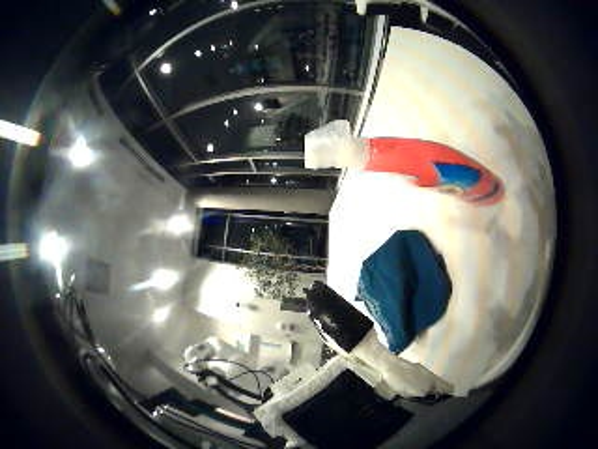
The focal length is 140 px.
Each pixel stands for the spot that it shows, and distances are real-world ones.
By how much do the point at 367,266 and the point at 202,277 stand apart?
170.79 inches

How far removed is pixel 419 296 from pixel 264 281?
8.411ft

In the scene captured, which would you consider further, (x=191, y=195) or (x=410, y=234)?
(x=191, y=195)

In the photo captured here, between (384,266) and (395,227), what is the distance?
16.6 cm

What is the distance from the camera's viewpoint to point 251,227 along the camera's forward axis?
4.060 meters

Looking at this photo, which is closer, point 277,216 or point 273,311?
point 273,311

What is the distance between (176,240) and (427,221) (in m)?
4.408

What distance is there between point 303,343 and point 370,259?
3.995 m

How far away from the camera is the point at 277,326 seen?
285.6 cm

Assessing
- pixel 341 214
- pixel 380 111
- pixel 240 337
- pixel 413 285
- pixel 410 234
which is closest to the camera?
pixel 413 285

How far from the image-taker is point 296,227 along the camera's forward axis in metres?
4.190

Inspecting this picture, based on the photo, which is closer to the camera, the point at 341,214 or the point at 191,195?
the point at 341,214

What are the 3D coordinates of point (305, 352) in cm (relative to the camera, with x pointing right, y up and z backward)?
(17.7, -336.2, -282.5)

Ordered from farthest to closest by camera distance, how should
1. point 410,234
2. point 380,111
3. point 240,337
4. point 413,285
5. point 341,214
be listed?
point 240,337 → point 341,214 → point 380,111 → point 410,234 → point 413,285

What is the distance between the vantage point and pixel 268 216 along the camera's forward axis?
13.003ft

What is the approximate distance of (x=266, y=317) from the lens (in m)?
3.020

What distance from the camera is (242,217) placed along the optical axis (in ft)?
13.457

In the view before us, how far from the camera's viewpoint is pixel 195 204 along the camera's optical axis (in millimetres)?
3162

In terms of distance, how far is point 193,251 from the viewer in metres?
3.543

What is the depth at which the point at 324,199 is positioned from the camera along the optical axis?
10.005ft

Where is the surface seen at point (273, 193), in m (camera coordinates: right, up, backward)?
(-0.535, 0.598, -3.031)

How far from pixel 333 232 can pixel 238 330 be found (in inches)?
141.19

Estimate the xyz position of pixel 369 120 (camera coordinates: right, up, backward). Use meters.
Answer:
(0.343, 0.491, -0.560)
